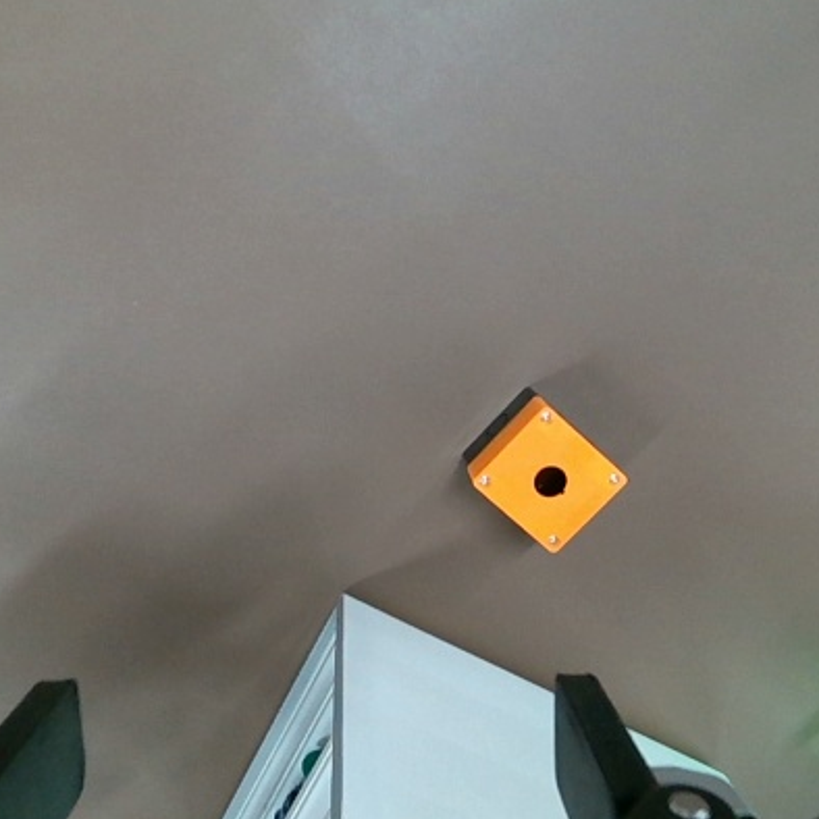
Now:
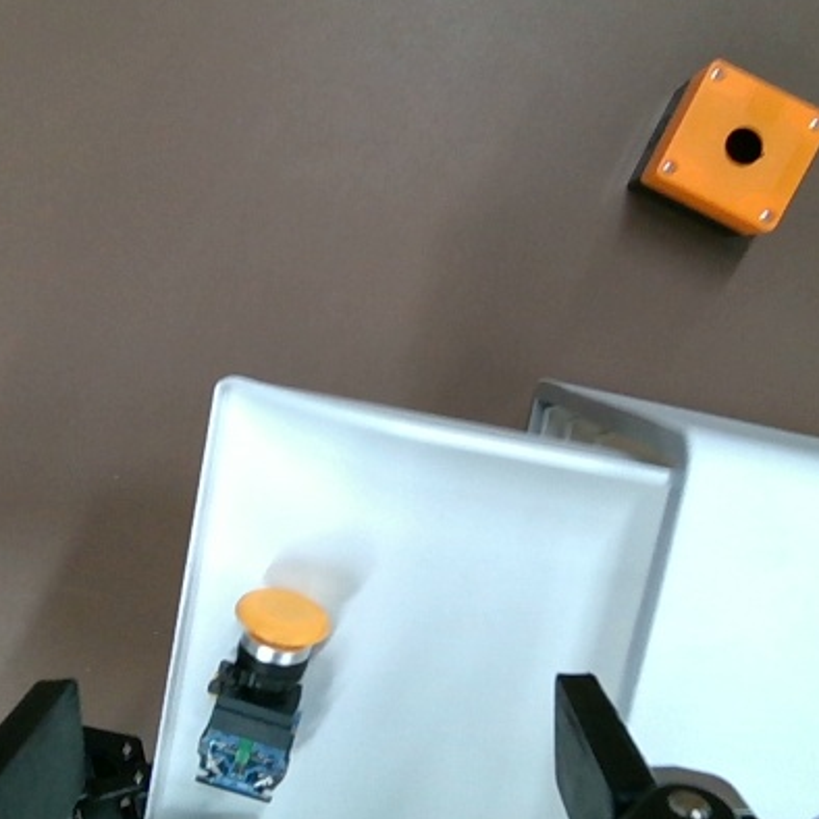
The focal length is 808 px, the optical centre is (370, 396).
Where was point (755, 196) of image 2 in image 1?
[549, 522]
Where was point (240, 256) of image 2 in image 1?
[108, 420]
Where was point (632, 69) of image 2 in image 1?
[493, 360]
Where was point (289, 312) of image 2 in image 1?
[142, 479]
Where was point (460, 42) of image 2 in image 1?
[350, 294]
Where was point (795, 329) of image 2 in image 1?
[567, 603]
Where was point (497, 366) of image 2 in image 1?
[312, 570]
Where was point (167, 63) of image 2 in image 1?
[79, 233]
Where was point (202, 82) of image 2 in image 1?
[108, 259]
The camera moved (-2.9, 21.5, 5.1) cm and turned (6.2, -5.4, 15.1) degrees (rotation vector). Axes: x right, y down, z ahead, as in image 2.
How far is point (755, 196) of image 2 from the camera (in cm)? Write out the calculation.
Same point in image 1: (549, 522)
Lens distortion: small
Corrected for the turn = (549, 522) rotated by (-6.2, 5.4, -15.1) degrees = (675, 553)
Parallax in y = 553 - 196 = 357 px
Pixels from centre = 553 - 396 = 157 px
Depth = (focal length × move down - pixels from centre × move ahead) / parallax = (808 × 21.5 - 157 × 5.1) / 357 = (17372 - 800.7) / 357 = 16571.3 / 357 = 46.4 cm
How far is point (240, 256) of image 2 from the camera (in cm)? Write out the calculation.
Same point in image 1: (108, 420)
Lens distortion: small
Corrected for the turn = (108, 420) rotated by (-6.2, 5.4, -15.1) degrees = (213, 563)
Parallax in y = 563 - 256 = 307 px
Pixels from centre = 563 - 396 = 167 px
Depth = (focal length × move down - pixels from centre × move ahead) / parallax = (808 × 21.5 - 167 × 5.1) / 307 = (17372 - 851.7) / 307 = 16520.3 / 307 = 53.8 cm
